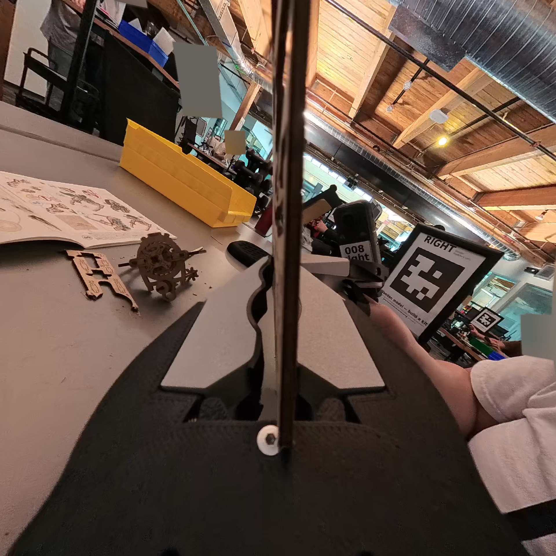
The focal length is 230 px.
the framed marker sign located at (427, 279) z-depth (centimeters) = 68.9
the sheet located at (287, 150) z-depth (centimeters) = 5.0
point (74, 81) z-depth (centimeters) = 143.7
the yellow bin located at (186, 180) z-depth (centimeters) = 52.0
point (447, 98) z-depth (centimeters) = 328.0
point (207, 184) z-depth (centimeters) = 51.1
